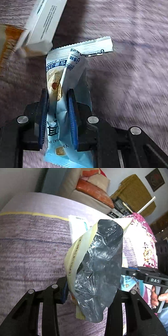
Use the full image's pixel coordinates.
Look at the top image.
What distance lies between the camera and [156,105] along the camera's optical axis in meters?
0.150

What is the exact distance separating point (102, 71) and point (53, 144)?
10.1 centimetres

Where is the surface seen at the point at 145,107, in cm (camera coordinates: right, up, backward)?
(7.3, -2.9, -15.3)

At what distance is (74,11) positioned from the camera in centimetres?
19.1

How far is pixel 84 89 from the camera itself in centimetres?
13.9

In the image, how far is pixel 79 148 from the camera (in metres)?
0.075

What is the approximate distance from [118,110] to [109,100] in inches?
0.65

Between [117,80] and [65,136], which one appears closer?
[65,136]

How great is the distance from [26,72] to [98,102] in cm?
11.8

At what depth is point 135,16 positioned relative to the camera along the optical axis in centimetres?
16.5

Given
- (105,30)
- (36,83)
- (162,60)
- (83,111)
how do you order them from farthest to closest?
1. (36,83)
2. (105,30)
3. (162,60)
4. (83,111)

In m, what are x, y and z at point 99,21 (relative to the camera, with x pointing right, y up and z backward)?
(0.023, 0.085, -0.179)

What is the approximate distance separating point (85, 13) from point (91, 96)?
118mm

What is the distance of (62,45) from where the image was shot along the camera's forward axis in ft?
0.622

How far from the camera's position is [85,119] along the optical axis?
8.9 cm

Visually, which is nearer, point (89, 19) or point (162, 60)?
point (162, 60)

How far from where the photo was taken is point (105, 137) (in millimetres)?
71

